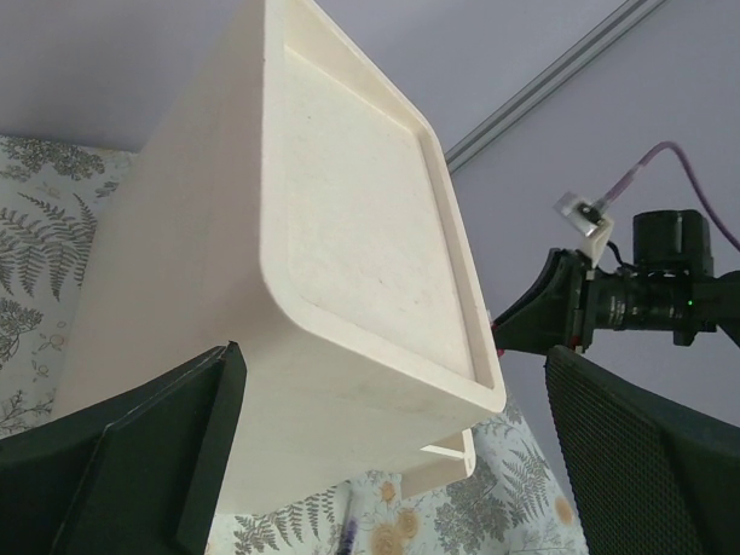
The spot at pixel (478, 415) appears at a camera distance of 29.8 cm.
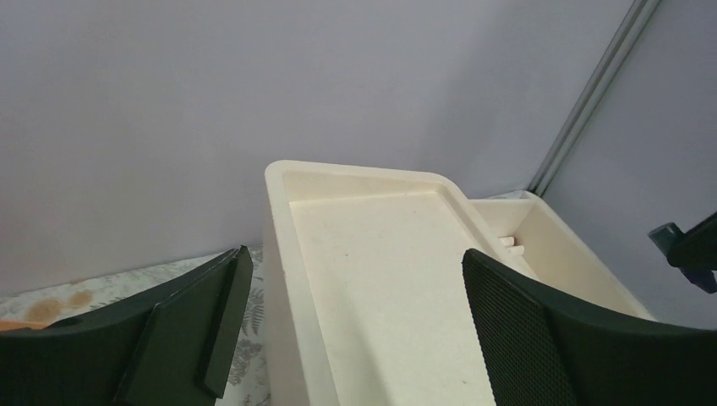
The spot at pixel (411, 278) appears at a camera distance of 28.3 cm.
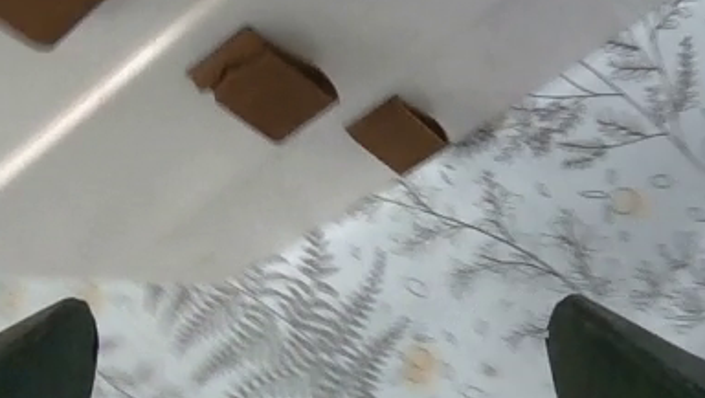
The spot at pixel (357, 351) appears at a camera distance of 31.4 cm.
